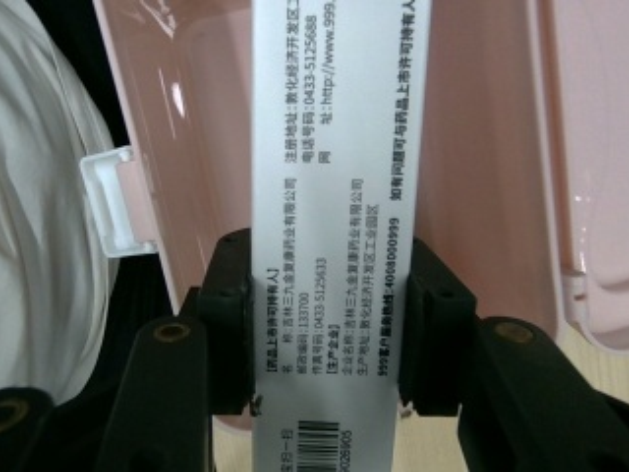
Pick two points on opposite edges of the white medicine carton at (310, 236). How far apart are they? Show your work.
Real size ≈ 3.0 cm
Edge pixels: (252, 236), (411, 236)
Size in the image = 411 - 252 = 159 px
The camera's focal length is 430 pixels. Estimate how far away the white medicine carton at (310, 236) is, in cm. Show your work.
Distance = focal length × real size / size in the image = 430 × 3.0 / 159 = 8.1 cm
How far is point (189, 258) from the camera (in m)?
0.195
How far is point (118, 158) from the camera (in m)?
0.167
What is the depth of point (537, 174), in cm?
16.7
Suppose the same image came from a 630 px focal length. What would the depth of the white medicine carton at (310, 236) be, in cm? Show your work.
Distance = focal length × real size / size in the image = 630 × 3.0 / 159 = 11.9 cm
